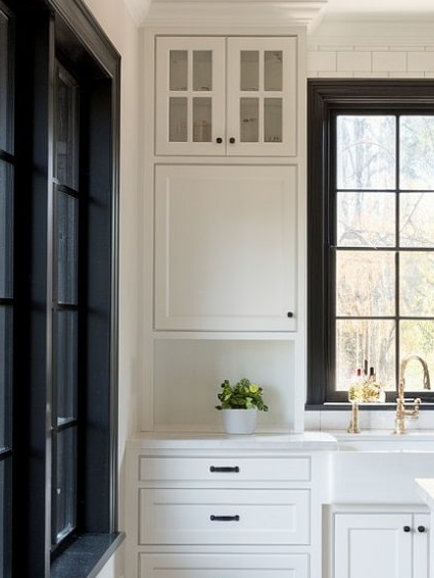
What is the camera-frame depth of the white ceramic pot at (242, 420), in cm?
465.6
